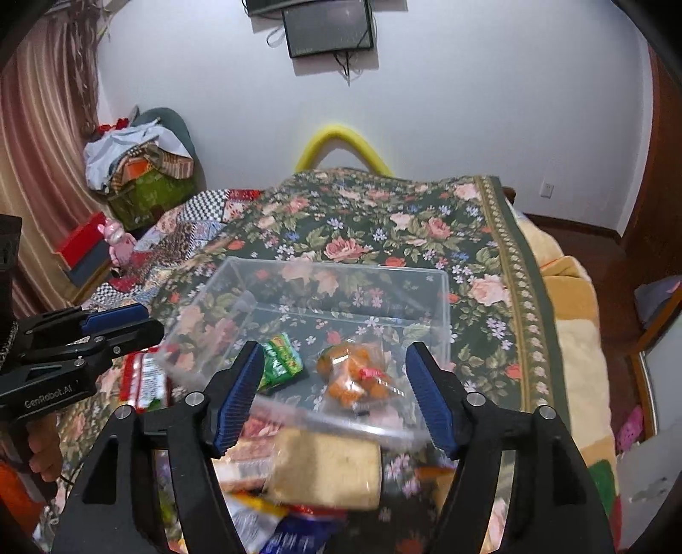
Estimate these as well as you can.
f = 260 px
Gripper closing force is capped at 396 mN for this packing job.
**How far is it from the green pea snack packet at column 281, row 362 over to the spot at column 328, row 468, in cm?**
12.4 cm

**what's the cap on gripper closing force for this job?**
The closing force is capped at 396 mN.

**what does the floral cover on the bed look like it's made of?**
Fabric

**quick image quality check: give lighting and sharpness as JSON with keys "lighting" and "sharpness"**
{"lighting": "dim indoor", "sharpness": "slightly soft"}

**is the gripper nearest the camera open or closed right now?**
Open, nothing gripped

